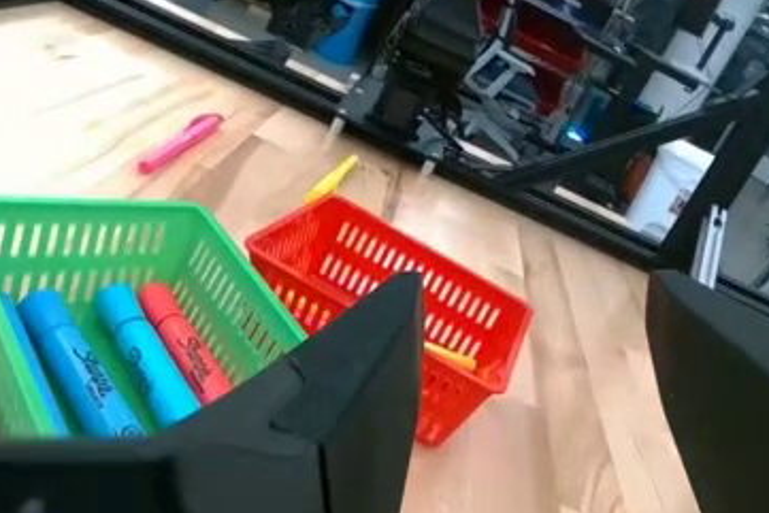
The green basket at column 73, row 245: still ahead of the fingertips after they advance 10cm in the direction they face?
Answer: Yes
Should the end effector go left or right so it's aligned with the green basket?
Answer: Left
Along the tool's pointing axis, how far past the tip is the blue marker at column 116, row 301 (cm)? Round it.
Answer: About 19cm
what sideways move puts the gripper in line with the blue marker at column 116, row 301 (cm)? Round it.
Answer: Left 18cm
